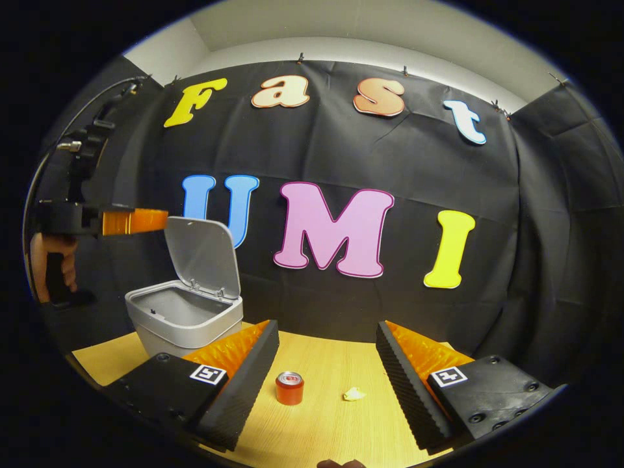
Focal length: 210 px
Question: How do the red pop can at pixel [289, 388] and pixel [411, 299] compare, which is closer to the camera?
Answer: red pop can at pixel [289, 388]

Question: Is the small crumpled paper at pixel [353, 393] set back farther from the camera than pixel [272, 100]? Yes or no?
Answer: no

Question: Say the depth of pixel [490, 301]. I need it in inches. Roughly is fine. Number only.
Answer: 24

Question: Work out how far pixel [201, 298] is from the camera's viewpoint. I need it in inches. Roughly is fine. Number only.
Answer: 17

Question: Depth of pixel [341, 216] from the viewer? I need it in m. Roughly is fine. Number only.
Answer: 0.65

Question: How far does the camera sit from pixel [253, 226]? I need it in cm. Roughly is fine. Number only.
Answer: 71

